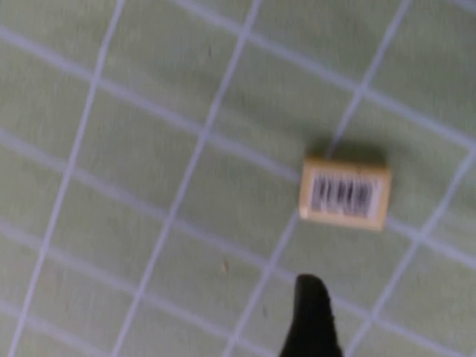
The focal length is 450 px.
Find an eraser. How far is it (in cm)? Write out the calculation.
Location: (343, 193)
Edge pixels: (300, 188), (388, 199)
Apparent size = sqrt((388 - 300)^2 + (199 - 188)^2) = 89 px
Actual size ≈ 3.7 cm
Depth = focal length * actual size / apparent size = 450 * 3.7 / 89 = 18.7 cm
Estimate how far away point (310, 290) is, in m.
0.10
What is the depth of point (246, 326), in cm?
22.4
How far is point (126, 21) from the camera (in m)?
0.19
